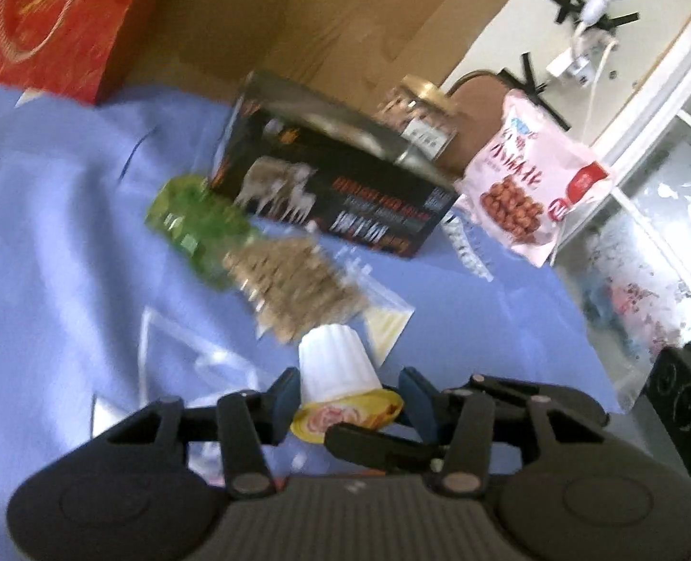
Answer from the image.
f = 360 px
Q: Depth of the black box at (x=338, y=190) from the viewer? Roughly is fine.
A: around 27 cm
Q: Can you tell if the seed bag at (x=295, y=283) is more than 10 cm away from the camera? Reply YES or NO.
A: YES
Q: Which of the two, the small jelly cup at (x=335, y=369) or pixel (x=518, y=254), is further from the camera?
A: pixel (x=518, y=254)
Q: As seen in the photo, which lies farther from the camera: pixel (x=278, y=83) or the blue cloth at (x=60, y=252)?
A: pixel (x=278, y=83)
